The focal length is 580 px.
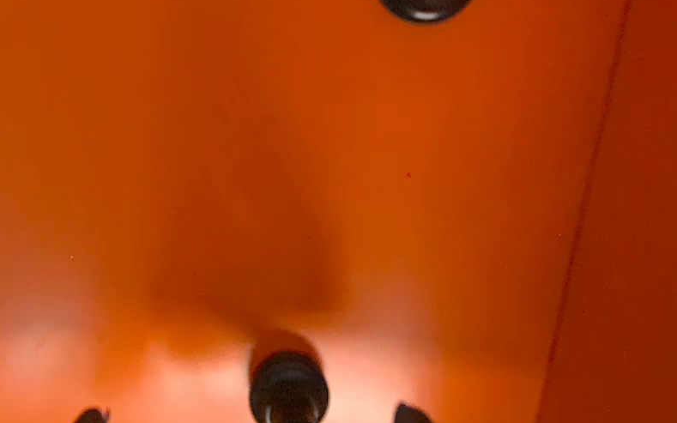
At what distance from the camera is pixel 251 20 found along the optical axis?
0.331 ft

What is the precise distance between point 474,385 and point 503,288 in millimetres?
20

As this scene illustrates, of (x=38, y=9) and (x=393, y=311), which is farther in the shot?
(x=393, y=311)

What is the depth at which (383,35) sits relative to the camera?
0.348 feet

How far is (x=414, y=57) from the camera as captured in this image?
0.108 meters

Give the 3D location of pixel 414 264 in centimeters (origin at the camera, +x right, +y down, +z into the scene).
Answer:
(1.4, 0.9, 12.1)

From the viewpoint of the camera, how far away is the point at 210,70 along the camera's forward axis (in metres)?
0.102

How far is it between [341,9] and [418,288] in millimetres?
54

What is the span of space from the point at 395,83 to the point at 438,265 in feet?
0.115

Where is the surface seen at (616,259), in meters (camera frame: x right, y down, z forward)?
(0.048, 0.007, 0.113)

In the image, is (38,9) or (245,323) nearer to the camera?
(38,9)

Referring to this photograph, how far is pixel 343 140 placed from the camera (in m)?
0.111

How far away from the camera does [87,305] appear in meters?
0.111

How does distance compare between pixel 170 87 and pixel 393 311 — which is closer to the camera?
pixel 170 87

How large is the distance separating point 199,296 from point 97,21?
5.3cm

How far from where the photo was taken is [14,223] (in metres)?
0.104

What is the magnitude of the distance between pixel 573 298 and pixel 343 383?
4.8 cm

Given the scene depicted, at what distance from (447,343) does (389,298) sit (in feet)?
0.050

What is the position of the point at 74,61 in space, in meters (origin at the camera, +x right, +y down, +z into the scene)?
(-0.048, -0.025, 0.097)

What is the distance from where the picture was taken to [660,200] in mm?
104

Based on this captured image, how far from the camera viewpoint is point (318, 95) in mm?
107
